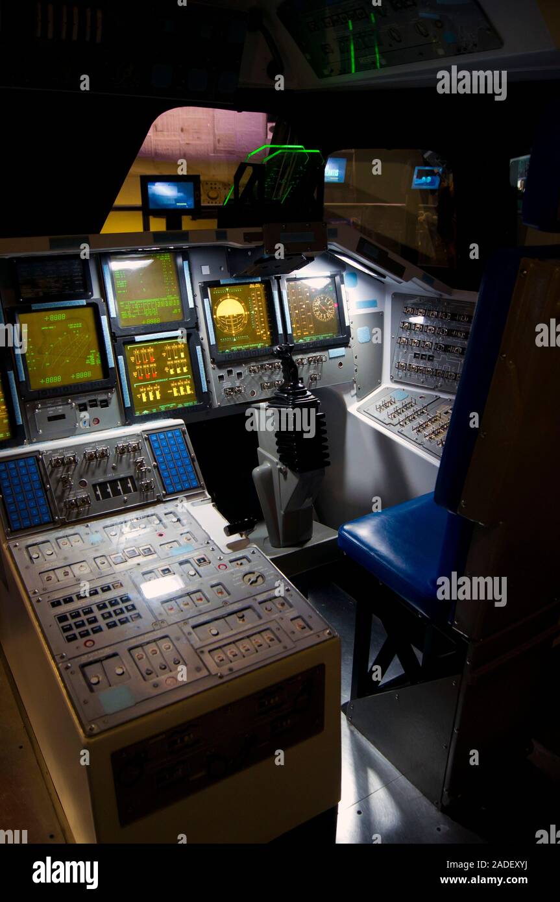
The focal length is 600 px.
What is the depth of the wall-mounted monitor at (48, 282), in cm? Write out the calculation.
Endpoints: (15, 283), (90, 277)
Physical size ≈ 30.3 cm
Apparent size = sqrt((90 - 15)^2 + (283 - 277)^2) = 75 px
Distance from the camera = focal length * physical size / apparent size = 600 * 30.3 / 75 = 242.4 cm
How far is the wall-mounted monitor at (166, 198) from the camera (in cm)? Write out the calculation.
Endpoints: (140, 195), (200, 195)
Physical size ≈ 23.7 cm
Apparent size = 200 - 140 = 60 px
Distance from the camera = focal length * physical size / apparent size = 600 * 23.7 / 60 = 237.0 cm
